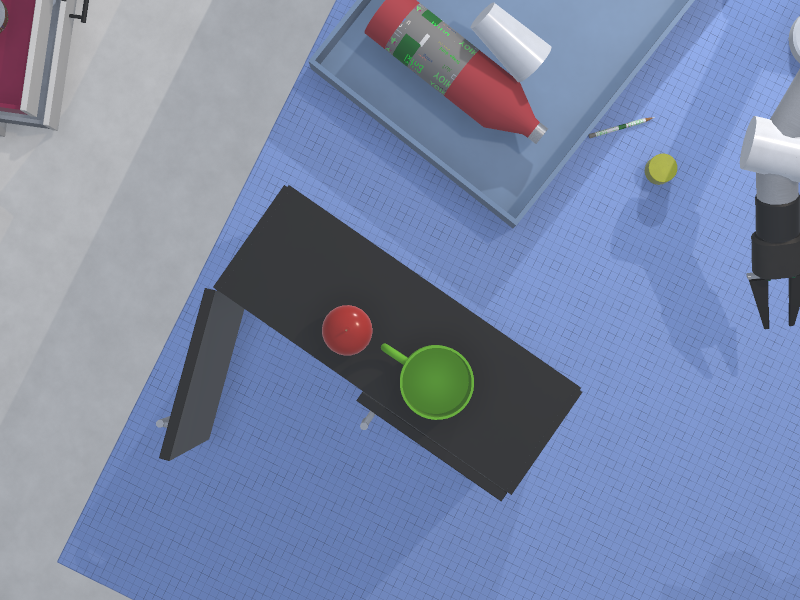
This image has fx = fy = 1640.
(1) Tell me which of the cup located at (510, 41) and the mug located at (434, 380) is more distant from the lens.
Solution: the cup
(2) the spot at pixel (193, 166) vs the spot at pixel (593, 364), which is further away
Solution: the spot at pixel (193, 166)
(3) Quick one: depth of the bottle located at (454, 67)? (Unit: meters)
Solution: about 2.45 m
